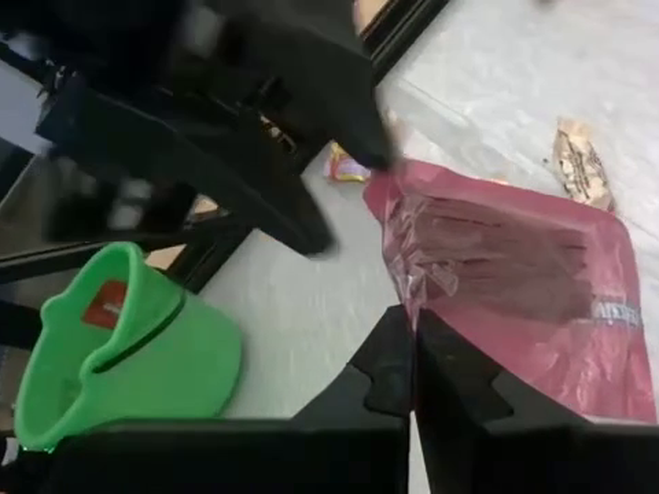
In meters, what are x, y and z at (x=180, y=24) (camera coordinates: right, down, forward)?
(-0.043, -0.066, 0.135)

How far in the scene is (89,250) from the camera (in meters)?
0.465

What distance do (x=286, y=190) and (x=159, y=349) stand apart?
0.849 ft

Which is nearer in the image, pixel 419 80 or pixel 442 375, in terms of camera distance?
pixel 442 375

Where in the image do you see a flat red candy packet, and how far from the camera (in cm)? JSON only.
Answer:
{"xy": [522, 287], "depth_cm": 10.8}

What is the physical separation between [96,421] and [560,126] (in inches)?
14.77

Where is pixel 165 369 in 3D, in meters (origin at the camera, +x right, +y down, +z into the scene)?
(-0.124, 0.094, 0.352)

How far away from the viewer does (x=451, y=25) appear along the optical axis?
0.435 metres

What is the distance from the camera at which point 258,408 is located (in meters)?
0.392

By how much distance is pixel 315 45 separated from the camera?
102mm

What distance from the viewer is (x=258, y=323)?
1.459 ft

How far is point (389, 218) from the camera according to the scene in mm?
107

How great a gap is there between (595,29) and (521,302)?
1.017 ft

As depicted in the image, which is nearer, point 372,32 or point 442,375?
point 442,375

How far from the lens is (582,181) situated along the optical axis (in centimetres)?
25.5

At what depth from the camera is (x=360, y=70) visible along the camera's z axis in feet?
0.363

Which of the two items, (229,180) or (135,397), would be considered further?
(135,397)

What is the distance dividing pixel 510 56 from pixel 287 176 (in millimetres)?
308
